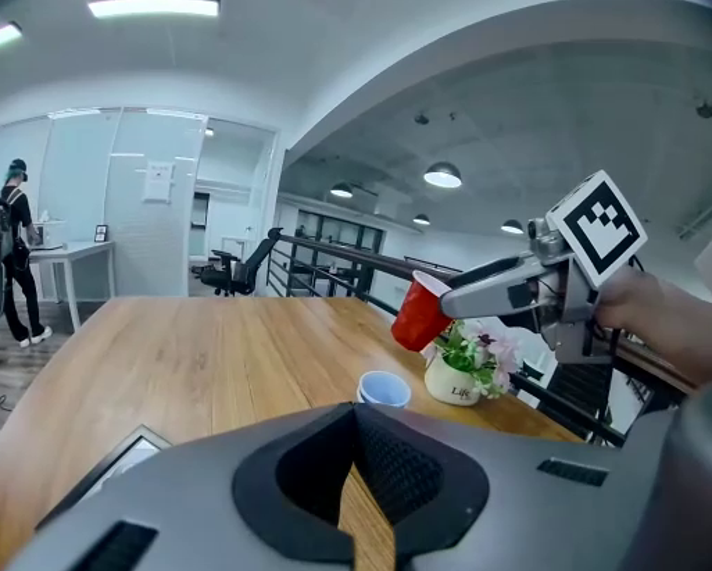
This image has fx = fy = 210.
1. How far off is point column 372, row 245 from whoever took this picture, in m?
6.628 m
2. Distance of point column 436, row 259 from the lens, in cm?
596.5 cm
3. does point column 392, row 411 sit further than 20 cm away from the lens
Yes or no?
no
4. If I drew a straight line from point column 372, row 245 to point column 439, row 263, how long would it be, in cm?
210.9 cm
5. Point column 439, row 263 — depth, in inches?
233.0 in
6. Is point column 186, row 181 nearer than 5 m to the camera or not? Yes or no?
yes
